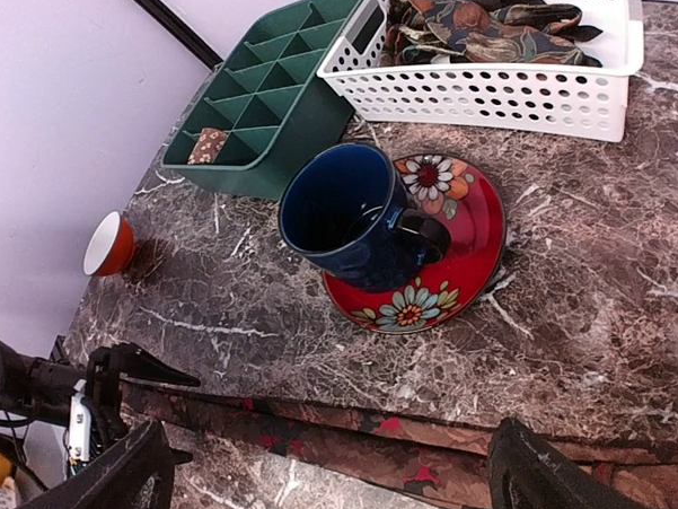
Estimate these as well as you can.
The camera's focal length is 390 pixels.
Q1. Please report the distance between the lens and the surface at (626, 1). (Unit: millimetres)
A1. About 226 millimetres.

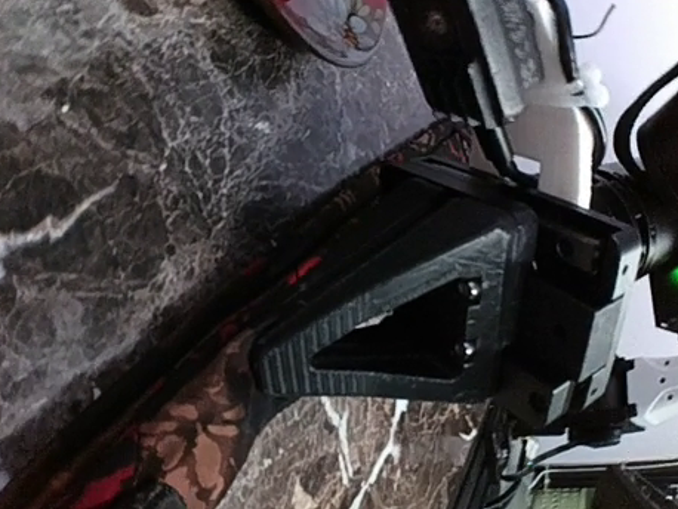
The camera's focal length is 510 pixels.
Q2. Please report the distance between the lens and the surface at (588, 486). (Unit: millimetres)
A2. About 691 millimetres.

